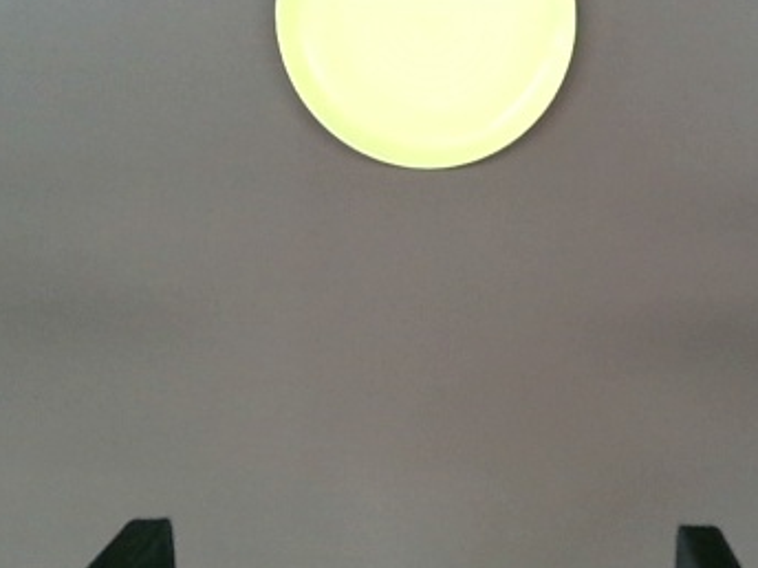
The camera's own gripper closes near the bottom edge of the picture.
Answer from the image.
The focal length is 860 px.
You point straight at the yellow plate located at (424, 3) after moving 2.7 centimeters to the left and 16.3 centimeters up.
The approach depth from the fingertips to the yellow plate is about 39.6 centimeters.
